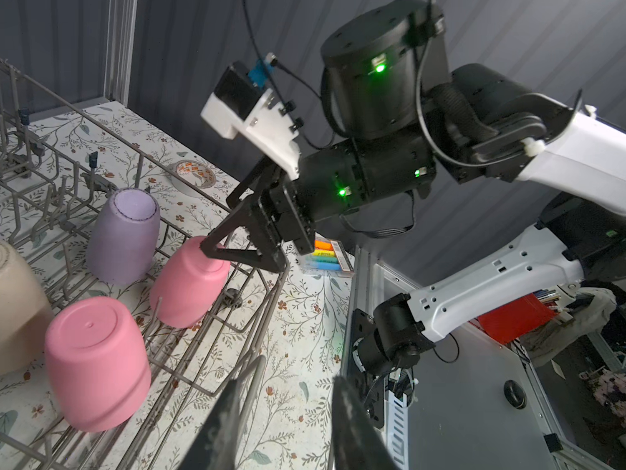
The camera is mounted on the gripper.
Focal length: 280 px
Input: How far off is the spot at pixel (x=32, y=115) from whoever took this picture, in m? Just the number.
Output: 0.485
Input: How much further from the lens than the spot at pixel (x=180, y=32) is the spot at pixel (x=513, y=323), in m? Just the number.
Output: 0.194
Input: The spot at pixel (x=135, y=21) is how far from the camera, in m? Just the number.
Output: 0.590
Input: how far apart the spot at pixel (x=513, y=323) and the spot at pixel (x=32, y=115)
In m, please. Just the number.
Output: 1.171
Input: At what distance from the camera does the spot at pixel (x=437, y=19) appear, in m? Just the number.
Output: 0.172
